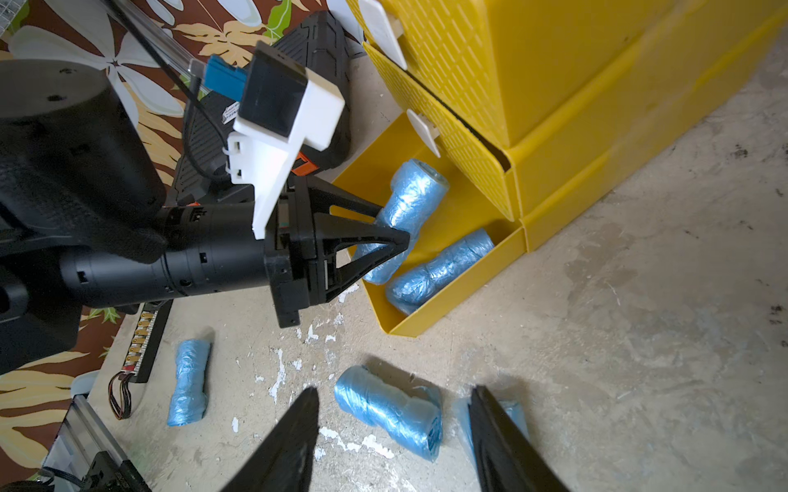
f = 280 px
> Which way, and how far, should the hand shift sideways to be centered on the open drawer at x=452, y=304?
A: right 54mm
B: left 54mm
A: right 54mm
> If the end effector should aim straight at the blue roll at x=420, y=187, what in-plane move is needed?
A: right 19mm / down 33mm
B: right 19mm / up 33mm
B: right 19mm / up 33mm
> how far do the fingers have to go forward to get to the open drawer at x=452, y=304
A: 145mm
B: 96mm
A: 145mm
> In the direction the gripper is pointing, how far off is the blue roll at x=420, y=187?
A: 67mm
B: 553mm
C: 274mm
D: 136mm
D: 136mm
